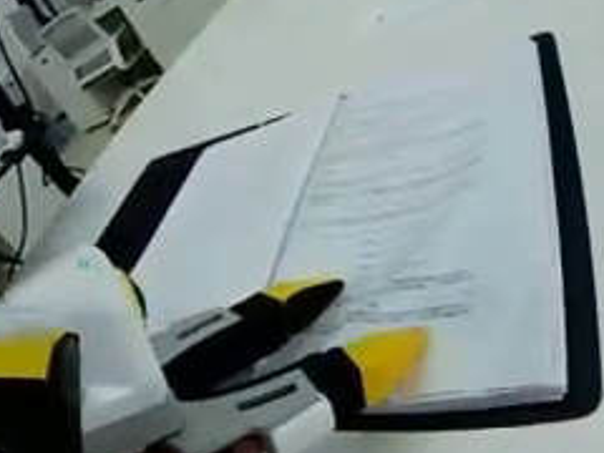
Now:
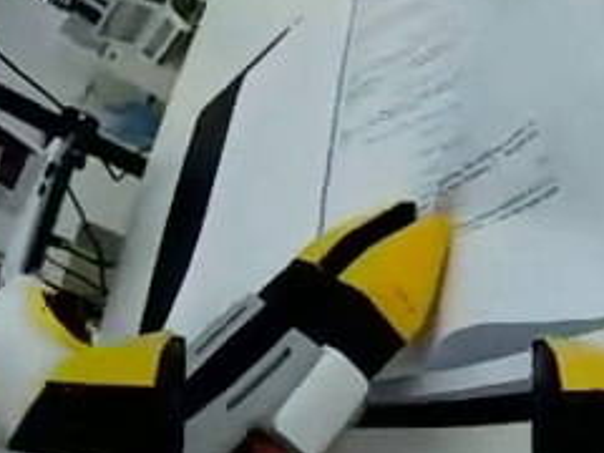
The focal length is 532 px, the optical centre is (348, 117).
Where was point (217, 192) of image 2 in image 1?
[160, 236]
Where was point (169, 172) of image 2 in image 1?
[106, 202]
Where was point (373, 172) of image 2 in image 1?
[319, 258]
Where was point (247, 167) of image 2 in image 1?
[198, 223]
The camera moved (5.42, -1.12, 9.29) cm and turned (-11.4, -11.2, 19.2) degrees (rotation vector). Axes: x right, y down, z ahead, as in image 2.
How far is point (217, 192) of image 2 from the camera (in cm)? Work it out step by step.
Same point in image 1: (160, 236)
Lens distortion: too large to triangulate
Depth ≈ 42.3 cm
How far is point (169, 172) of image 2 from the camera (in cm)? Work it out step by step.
Same point in image 1: (106, 202)
Lens distortion: too large to triangulate
Depth ≈ 58.6 cm
